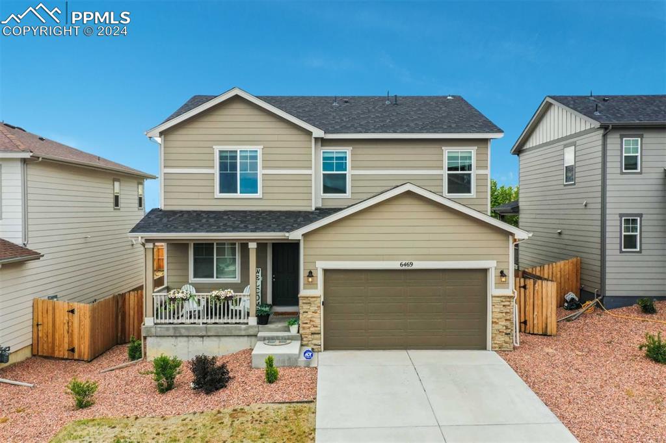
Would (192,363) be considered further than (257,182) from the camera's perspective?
No

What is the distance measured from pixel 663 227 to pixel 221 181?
14283mm

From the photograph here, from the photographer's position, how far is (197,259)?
1186 cm

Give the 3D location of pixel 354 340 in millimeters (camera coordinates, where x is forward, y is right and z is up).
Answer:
(9953, 544, -2982)

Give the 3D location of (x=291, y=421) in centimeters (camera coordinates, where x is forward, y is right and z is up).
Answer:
(671, -70, -337)

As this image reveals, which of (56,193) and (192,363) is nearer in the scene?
(192,363)

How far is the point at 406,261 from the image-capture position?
983 centimetres

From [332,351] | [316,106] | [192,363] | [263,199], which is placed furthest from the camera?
[316,106]

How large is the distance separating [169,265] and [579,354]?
436 inches

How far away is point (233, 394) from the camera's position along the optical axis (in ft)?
25.2

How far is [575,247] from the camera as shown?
1478 cm

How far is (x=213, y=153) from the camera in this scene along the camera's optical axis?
1186 centimetres

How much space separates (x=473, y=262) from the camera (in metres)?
9.80

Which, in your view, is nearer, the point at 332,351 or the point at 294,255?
the point at 332,351

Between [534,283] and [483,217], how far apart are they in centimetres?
306

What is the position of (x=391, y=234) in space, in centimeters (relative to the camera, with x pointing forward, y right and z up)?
(979, 145, -33)

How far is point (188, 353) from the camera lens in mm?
10047

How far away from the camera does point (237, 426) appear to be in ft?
21.6

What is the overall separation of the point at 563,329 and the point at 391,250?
5.88 meters

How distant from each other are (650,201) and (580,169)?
7.62 ft

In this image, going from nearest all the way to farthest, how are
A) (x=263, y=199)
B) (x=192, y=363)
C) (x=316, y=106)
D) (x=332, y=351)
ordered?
(x=192, y=363)
(x=332, y=351)
(x=263, y=199)
(x=316, y=106)

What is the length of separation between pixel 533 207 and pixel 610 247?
202 inches

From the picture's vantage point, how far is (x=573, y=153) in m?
14.8
